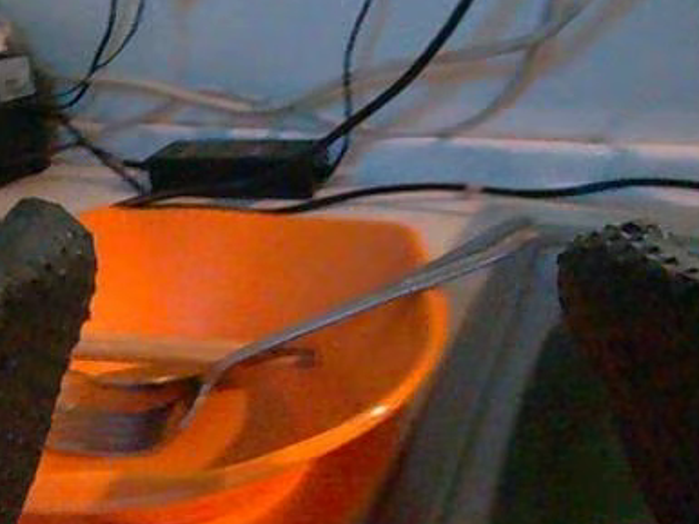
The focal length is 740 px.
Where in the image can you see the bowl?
(246, 287)

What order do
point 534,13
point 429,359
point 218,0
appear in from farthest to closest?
1. point 218,0
2. point 534,13
3. point 429,359

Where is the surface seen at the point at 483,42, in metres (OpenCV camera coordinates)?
(0.085, -0.139, 0.459)

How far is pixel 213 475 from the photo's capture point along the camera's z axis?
6.70 inches

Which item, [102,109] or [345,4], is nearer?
[345,4]

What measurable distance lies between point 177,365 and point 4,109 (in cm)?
40.5

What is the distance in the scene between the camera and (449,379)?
12.09 inches

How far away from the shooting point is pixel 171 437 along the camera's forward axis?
249 mm

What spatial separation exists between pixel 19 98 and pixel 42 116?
0.027m

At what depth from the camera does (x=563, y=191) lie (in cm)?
47.8

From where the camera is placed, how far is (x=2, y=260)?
74 millimetres

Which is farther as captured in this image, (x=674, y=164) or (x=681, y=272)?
(x=674, y=164)

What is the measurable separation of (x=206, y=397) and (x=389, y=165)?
0.978 ft

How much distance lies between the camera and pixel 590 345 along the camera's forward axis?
99 millimetres

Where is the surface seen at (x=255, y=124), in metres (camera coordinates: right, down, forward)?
(-0.072, -0.105, 0.546)

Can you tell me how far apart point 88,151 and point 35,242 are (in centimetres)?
55.5

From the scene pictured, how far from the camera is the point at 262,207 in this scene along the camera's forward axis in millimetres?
497

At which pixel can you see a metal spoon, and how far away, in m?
[246,352], 0.251 m

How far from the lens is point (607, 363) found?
0.314 ft
